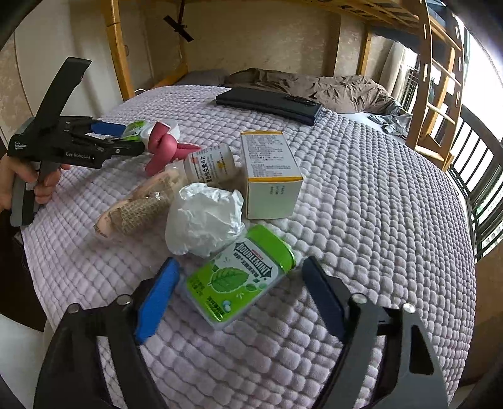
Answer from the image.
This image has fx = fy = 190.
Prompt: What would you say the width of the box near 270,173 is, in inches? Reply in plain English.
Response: roughly 1.4 in

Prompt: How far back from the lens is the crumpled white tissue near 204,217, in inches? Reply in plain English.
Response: The crumpled white tissue near 204,217 sits about 4.1 in away.

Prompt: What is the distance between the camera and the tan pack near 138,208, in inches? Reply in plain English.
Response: Close to 4.2 in.

